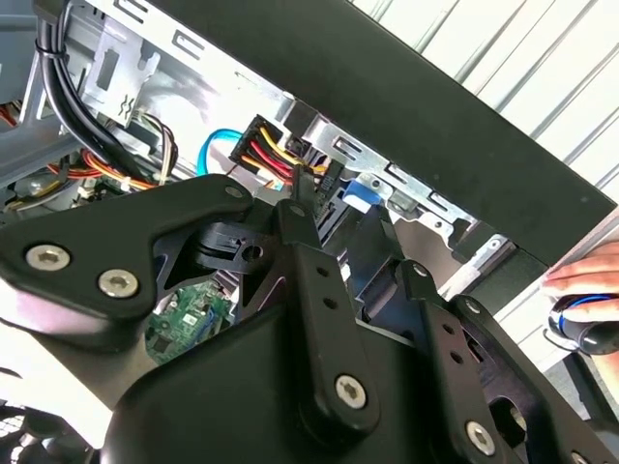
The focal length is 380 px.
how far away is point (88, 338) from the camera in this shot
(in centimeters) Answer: 7 centimetres.
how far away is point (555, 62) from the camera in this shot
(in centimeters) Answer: 28 centimetres.
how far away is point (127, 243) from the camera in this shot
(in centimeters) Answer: 8 centimetres.
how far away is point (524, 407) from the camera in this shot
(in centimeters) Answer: 9 centimetres.
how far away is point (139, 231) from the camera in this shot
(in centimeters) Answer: 8 centimetres.
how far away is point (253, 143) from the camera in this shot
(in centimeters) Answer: 17 centimetres.
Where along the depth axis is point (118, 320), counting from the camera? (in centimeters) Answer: 6 centimetres.
